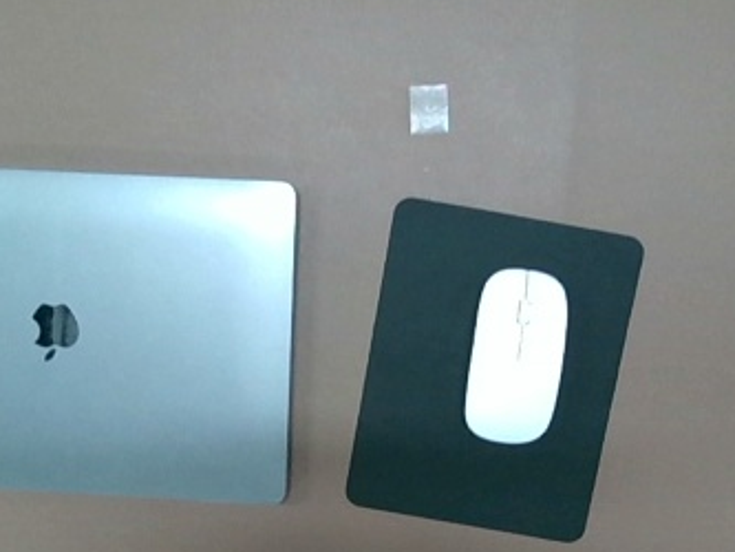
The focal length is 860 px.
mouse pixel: 517,356
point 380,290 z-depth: 56.2 cm
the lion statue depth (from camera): not in this picture
